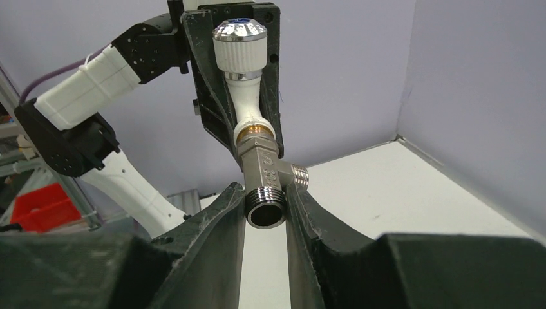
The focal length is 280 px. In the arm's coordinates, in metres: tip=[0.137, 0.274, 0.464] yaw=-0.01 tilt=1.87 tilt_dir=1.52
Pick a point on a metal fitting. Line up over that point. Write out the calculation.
Metal fitting: at (270, 173)
Where the gripper would land: (266, 187)
Gap right in the picture ~ 0.003 m
Gap up in the picture ~ -0.001 m
Picture right, in the arm's axes = (cos(yaw), sin(yaw)) = (cos(-0.01), sin(-0.01)) = (1.000, -0.010)
Picture up, in the arm's axes = (-sin(yaw), cos(yaw)) = (0.010, 1.000)
Move = gap right * picture right + gap up * picture up = 0.003 * (1.000, -0.010) + (-0.001) * (0.010, 1.000) = (0.003, -0.001) m
Goal = tip + move = (0.137, 0.274) + (0.003, -0.001) = (0.140, 0.273) m
Length of the move = sqrt(0.003**2 + (-0.001)**2) = 0.003 m
Lined up before the move (within 0.02 m)? 0.003 < 0.02, so yes
